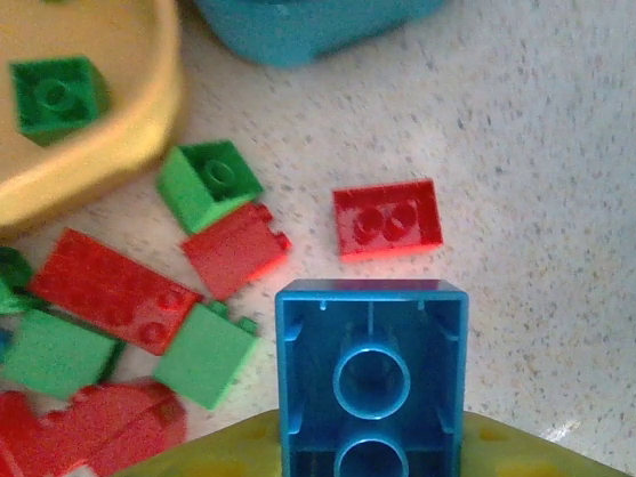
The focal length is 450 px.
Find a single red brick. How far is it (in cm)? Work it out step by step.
Pixel: (388, 219)
Edges: (335, 226), (439, 215)
Apparent size = √((439 − 335)² + (226 − 215)²) = 105 px
True size ≈ 4.8 cm
Distance from the camera = focal length × true size ÷ apparent size = 450 × 4.8 ÷ 105 = 20.6 cm
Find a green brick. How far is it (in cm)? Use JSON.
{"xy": [57, 97], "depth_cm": 19.5}
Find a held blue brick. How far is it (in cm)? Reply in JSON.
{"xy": [371, 399], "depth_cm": 8.2}
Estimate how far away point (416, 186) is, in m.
0.21
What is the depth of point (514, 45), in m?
0.24
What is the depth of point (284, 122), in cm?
22.7
